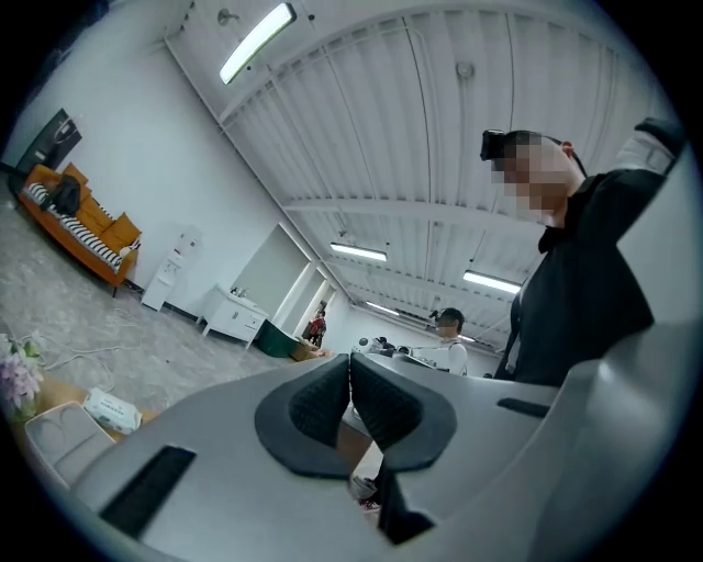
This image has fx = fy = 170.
What's the depth of the point at (296, 254) in this frame? -> 4.11 metres
Is the point at (327, 313) further back in the scene than the point at (277, 319)? (yes/no) -> Yes
How far away from the viewer does the point at (355, 323) sit? -> 5.21 metres
